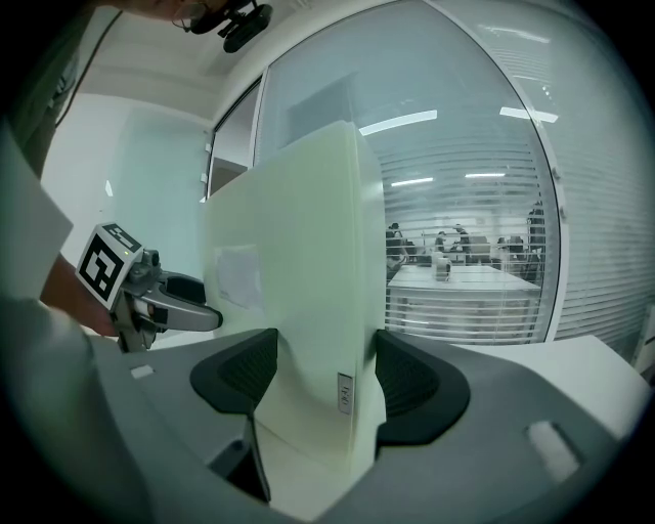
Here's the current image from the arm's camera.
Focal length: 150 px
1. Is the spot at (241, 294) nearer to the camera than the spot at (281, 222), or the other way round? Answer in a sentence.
That would be the spot at (281, 222).
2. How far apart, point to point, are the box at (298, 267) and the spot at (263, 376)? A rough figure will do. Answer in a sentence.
That's roughly 0.07 m.
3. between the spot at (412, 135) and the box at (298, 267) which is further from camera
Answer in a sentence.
The spot at (412, 135) is further.
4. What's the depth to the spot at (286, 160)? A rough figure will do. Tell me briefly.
About 0.08 m from the camera.
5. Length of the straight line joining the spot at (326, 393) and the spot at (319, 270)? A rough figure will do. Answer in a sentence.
They're about 0.08 m apart.
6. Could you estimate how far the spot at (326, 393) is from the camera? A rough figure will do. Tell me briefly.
Close to 0.08 m.
